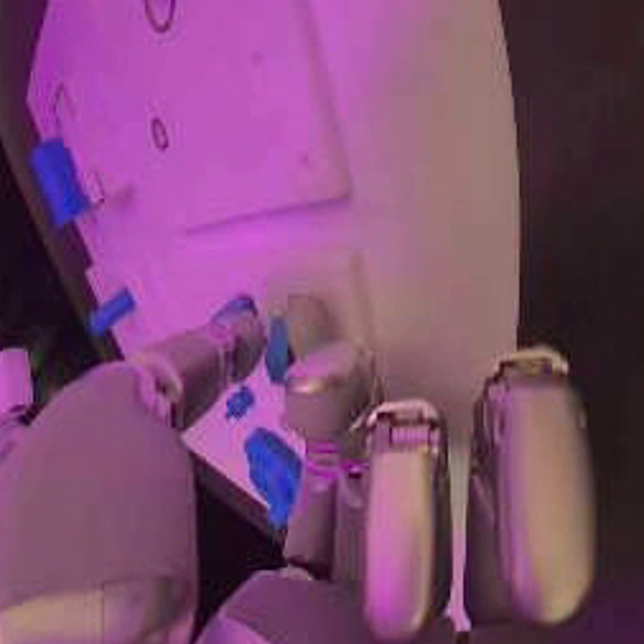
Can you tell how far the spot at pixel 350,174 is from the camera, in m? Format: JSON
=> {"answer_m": 0.107}
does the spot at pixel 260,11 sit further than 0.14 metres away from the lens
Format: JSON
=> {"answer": false}
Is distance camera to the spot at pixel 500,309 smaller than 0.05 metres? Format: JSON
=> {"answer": false}
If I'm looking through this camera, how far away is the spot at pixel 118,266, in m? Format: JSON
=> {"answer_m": 0.258}
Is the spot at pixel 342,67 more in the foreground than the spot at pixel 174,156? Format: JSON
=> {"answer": true}
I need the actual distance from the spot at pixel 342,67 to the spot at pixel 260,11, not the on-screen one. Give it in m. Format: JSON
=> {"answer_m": 0.029}
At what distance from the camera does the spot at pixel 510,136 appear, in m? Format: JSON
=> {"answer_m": 0.077}
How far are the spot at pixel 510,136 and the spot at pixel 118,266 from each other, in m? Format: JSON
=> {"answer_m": 0.281}
